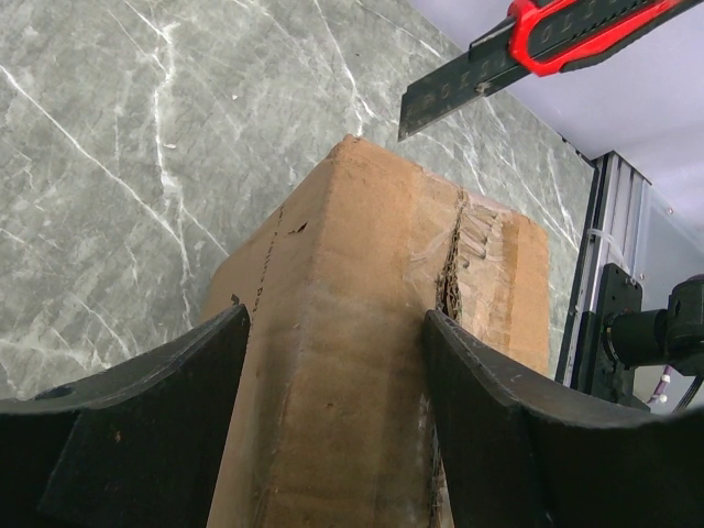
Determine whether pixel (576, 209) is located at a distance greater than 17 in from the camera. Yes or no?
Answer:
Yes.
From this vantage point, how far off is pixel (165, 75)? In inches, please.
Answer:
13.9 in.
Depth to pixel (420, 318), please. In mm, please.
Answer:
141 mm.
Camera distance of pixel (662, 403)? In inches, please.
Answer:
21.2 in.
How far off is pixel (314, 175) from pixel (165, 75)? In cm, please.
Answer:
27.5 cm.
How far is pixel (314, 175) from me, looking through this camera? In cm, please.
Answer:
15.4 cm.
